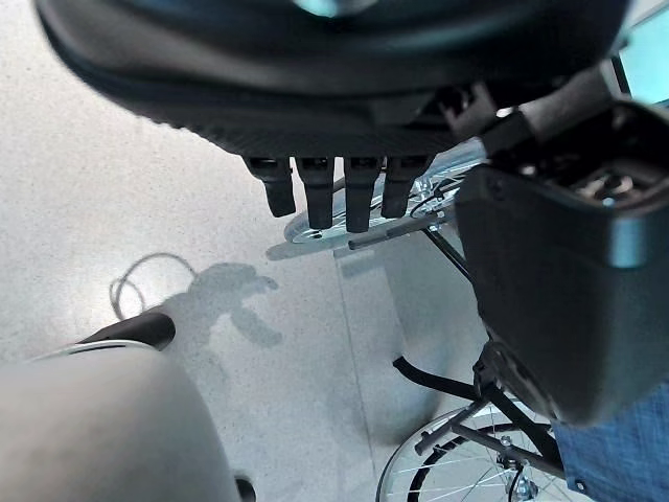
farther target (the point at column 110, row 267, the point at column 295, row 126): point at column 110, row 267
excess range of the point at column 218, row 175 relative to the point at column 529, row 197 (centimeters): 55.1
the point at column 473, row 232 vs the point at column 464, row 163 nearer: point at column 473, row 232
Euclidean distance the point at column 218, row 175 to the point at column 529, row 197 (centimeters): 63.9
